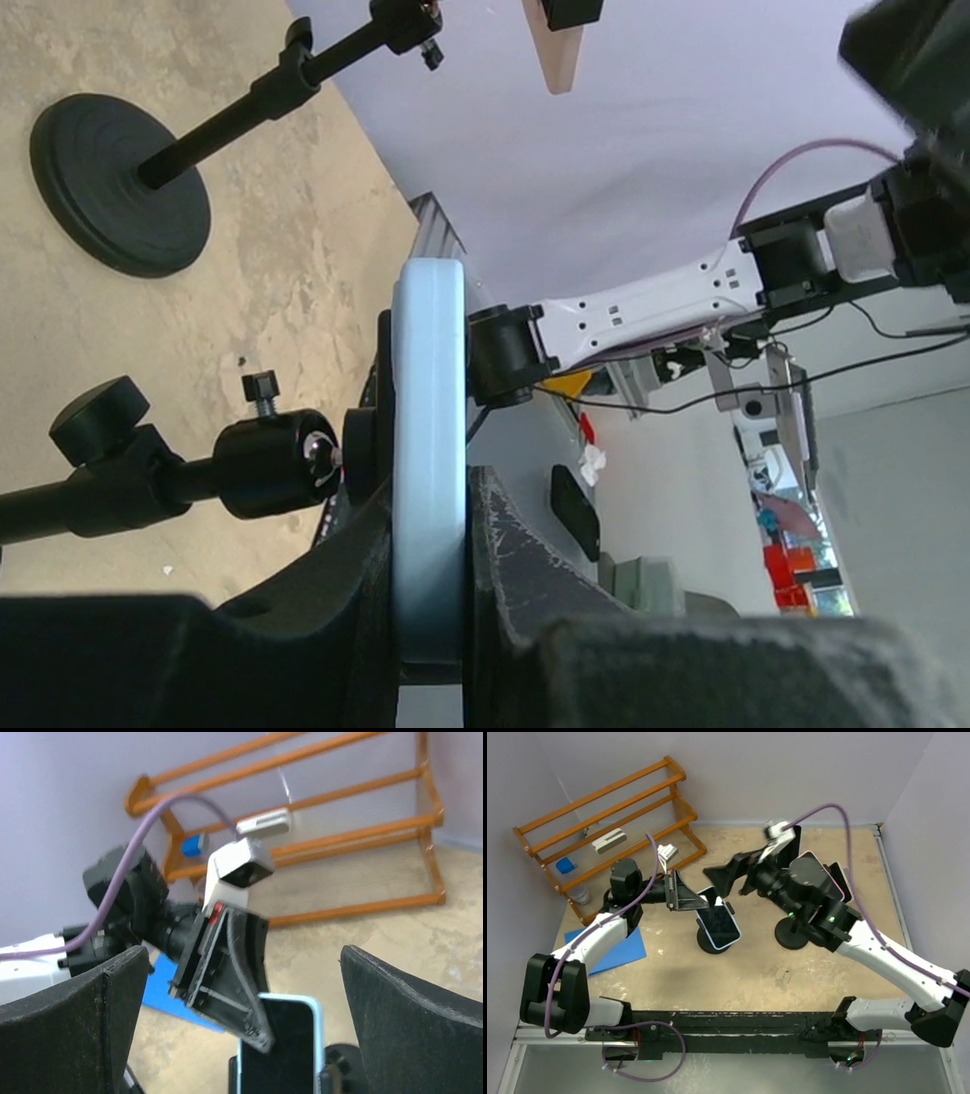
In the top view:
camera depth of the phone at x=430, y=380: 11 cm
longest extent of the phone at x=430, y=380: 7 cm
